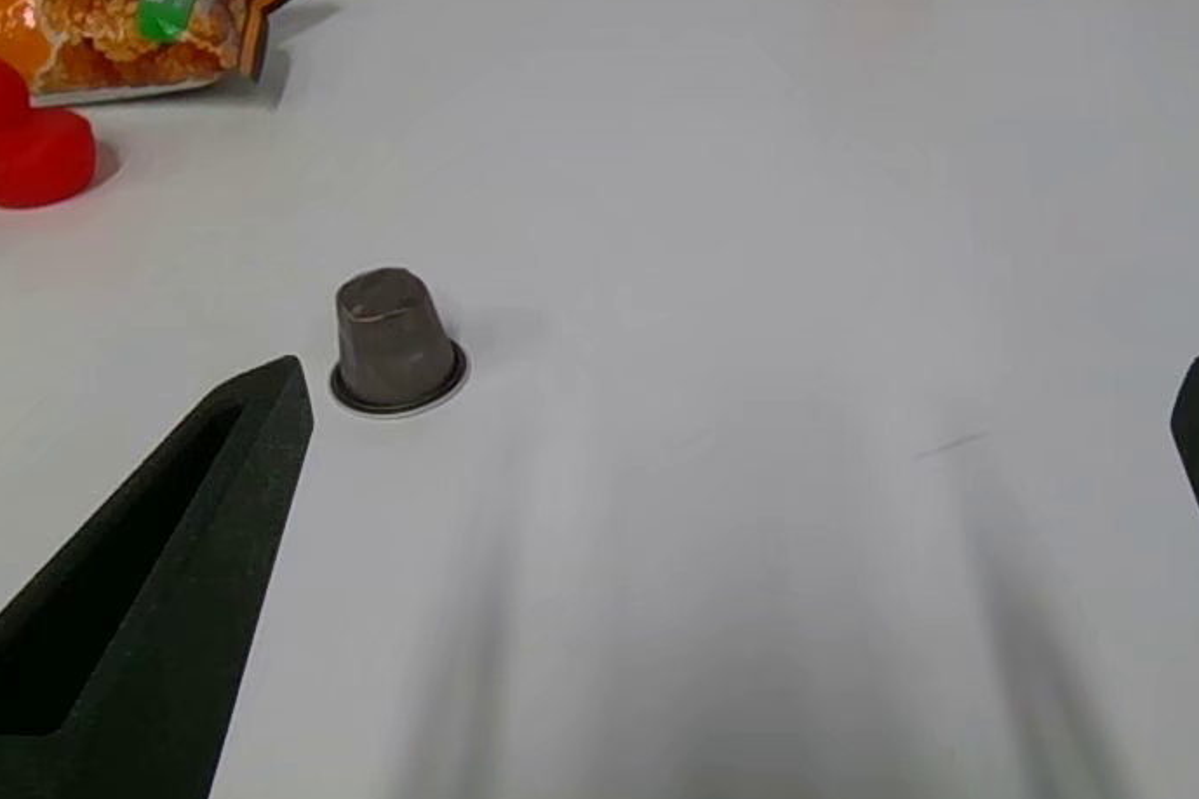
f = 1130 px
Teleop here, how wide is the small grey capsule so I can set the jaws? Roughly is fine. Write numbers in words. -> three centimetres
